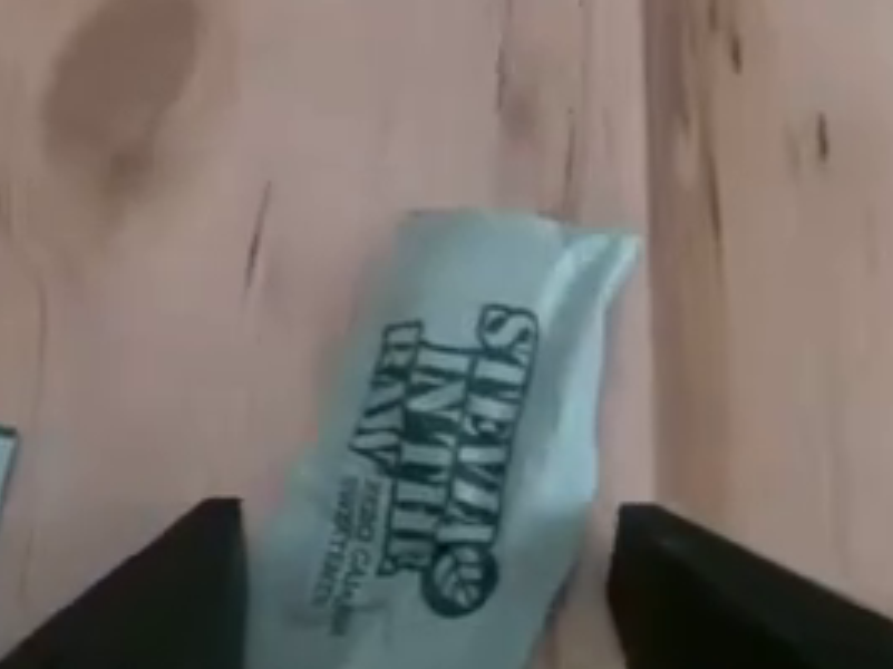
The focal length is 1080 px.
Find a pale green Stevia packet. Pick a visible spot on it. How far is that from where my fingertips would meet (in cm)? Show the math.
Where the fingertips would meet: at (448, 542), depth ≈ 10.9 cm
Pale green Stevia packet: at (426, 533), depth ≈ 11.5 cm
Ahead = object depth - fingertip depth = 11.5 - 10.9 = 0.6 cm
Right of the fingertips ≈ -0.2 cm
Down from the fingertips ≈ 0.0 cm
Straight-line distance = √(ahead² + right² + down²) = √(0.6² + (-0.2)² + 0.0²) = 0.6 cm
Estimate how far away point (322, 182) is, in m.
0.14
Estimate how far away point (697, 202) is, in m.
0.14
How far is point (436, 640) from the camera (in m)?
0.11
